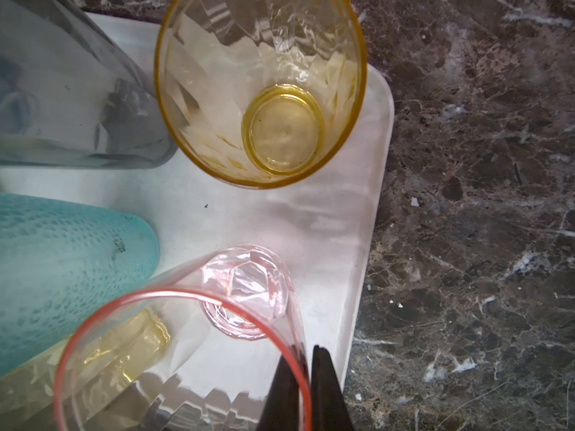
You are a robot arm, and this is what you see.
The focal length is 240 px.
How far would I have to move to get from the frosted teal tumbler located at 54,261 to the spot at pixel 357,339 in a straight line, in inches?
7.8 in

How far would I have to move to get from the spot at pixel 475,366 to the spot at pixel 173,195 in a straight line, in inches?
11.0 in

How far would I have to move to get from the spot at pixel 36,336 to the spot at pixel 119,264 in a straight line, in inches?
2.0 in

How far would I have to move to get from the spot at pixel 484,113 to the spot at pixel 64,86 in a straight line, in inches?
9.7 in

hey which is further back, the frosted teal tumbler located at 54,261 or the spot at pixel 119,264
The spot at pixel 119,264

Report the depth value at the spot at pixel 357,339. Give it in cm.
19.7 cm

